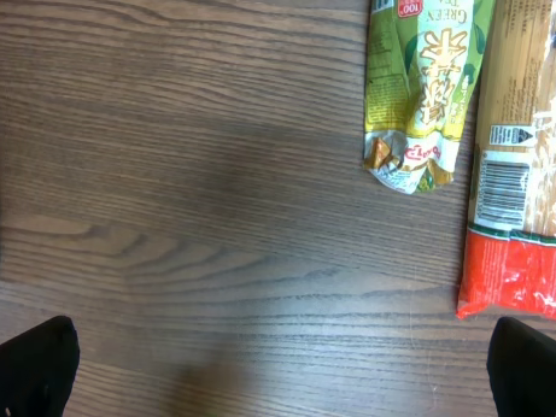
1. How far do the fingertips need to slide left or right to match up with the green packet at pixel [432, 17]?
Right by 7 centimetres.
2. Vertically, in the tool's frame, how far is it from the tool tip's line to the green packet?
Up by 7 centimetres.
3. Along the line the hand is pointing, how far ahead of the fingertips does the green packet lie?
Around 14 centimetres.
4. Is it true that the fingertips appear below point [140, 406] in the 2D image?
No.
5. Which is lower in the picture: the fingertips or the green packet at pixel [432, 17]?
The fingertips.
